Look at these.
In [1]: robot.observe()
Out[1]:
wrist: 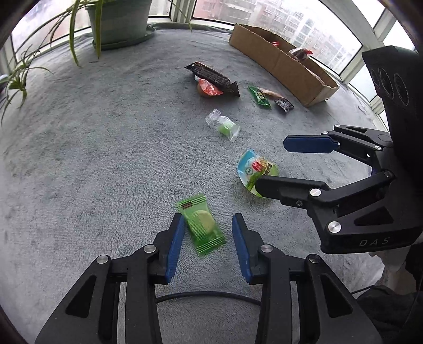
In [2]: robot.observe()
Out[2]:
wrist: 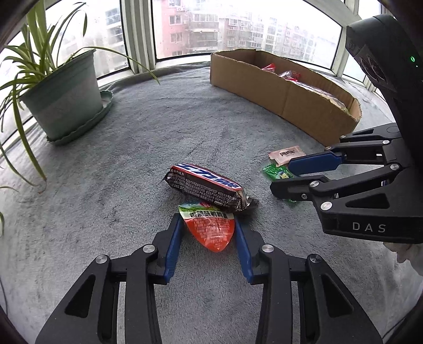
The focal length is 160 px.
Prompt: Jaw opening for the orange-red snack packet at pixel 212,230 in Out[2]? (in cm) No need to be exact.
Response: Approximately 4 centimeters.

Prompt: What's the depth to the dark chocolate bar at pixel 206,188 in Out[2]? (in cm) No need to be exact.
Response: Looks like 11 centimeters.

